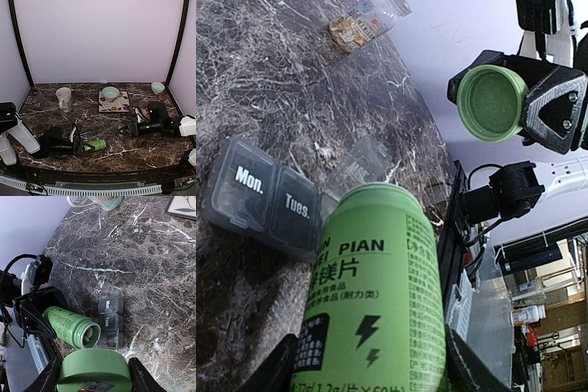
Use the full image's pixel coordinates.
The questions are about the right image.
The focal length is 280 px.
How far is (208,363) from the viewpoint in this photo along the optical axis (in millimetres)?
81

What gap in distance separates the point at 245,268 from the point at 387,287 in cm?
7.8

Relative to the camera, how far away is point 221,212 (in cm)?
9.2

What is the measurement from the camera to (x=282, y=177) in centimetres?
12.7

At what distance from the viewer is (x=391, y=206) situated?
4.10 inches

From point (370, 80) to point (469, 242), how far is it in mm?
278

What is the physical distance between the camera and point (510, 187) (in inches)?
17.50

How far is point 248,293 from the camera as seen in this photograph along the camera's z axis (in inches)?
4.43

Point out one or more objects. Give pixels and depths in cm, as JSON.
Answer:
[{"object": "green pill bottle", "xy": [375, 278], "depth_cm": 7.8}, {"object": "containers", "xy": [264, 201], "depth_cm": 11.3}]

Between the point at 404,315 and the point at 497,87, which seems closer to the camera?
the point at 404,315

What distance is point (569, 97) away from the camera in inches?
6.58

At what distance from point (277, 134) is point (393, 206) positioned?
4.07 inches

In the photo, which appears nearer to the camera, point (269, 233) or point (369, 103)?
point (269, 233)

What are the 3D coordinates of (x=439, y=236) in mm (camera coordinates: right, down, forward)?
(65, 55, 375)

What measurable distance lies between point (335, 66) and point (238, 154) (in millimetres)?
204

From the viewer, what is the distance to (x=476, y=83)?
176mm

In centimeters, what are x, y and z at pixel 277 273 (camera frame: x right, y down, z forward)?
(-5.8, 4.0, 13.2)
